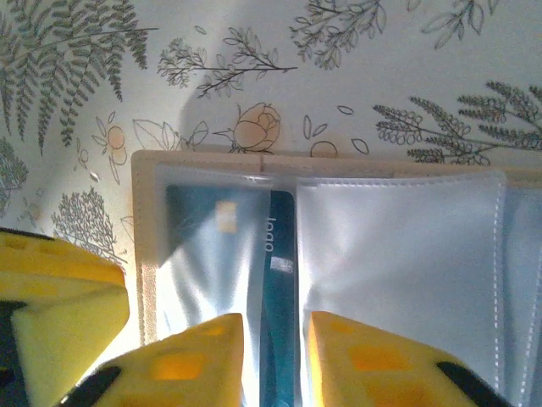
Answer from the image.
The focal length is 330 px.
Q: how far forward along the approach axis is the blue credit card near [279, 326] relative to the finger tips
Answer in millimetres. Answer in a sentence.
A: In the gripper's forward direction, the gap from the tips to the blue credit card near [279, 326] measures 15 mm.
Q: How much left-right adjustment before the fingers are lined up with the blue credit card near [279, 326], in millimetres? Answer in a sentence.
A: The horizontal offset in the image from the tool tip to the blue credit card near [279, 326] is 1 mm to the right.
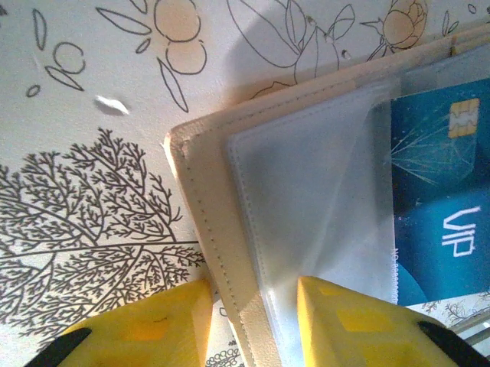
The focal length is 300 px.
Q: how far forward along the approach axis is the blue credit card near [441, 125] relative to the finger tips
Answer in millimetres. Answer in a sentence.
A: In the gripper's forward direction, the gap from the tips to the blue credit card measures 22 mm.
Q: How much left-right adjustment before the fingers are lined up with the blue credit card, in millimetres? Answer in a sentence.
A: The horizontal offset in the image from the tool tip to the blue credit card is 59 mm to the right.
